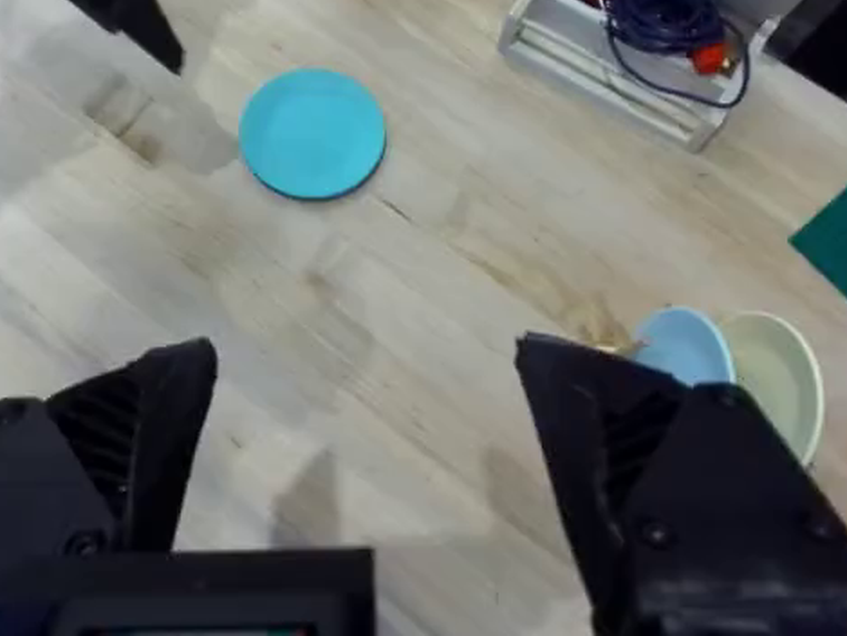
Set the gripper width for the pale blue plate at pixel (311, 136): how wide is it? Answer in inches. Roughly is fine. Answer in JSON.
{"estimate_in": 4}
